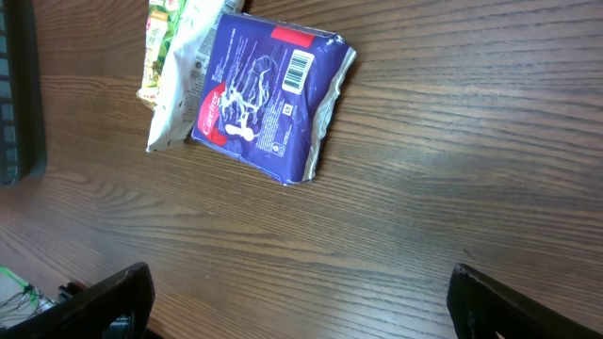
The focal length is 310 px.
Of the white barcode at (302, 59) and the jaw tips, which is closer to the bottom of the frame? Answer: The jaw tips
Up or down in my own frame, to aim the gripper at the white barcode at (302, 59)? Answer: Up
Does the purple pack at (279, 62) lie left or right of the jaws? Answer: Left
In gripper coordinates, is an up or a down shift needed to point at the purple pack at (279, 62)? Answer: Up
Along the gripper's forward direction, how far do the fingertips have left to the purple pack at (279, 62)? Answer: Approx. 7 in
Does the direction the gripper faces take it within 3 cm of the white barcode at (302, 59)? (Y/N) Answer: N
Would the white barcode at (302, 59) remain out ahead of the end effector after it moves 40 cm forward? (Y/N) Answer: N
